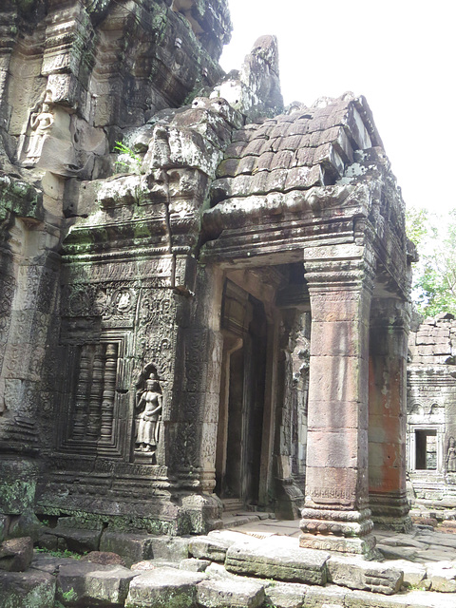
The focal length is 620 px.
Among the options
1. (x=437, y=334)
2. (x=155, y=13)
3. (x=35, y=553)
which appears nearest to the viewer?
(x=35, y=553)

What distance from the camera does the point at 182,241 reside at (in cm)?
706

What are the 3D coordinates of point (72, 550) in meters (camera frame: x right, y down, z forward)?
(-1.64, 2.60, 6.52)

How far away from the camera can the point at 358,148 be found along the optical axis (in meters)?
7.61

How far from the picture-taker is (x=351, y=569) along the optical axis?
208 inches

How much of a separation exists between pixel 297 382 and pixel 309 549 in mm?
7068

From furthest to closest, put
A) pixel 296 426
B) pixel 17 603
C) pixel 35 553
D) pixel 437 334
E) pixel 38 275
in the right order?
pixel 437 334 → pixel 296 426 → pixel 38 275 → pixel 35 553 → pixel 17 603

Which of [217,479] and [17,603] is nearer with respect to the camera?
[17,603]

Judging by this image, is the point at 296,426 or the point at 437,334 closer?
the point at 296,426

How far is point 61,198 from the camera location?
8.06m

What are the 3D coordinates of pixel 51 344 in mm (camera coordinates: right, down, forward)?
(-2161, 495, 7574)

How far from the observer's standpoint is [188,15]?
1084 centimetres

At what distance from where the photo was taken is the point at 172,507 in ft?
20.9

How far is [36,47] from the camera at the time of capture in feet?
28.0

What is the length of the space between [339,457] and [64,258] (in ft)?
13.8

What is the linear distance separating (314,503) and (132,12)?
6.92 m

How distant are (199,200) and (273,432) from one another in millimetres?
3847

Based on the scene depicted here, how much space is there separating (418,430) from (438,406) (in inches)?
50.1

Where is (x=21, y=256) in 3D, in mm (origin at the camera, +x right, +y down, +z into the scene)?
(-2550, -592, 7621)

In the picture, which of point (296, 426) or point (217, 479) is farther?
point (296, 426)

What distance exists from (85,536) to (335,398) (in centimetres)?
298

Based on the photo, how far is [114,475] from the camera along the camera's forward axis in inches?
269

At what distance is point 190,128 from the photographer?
725cm
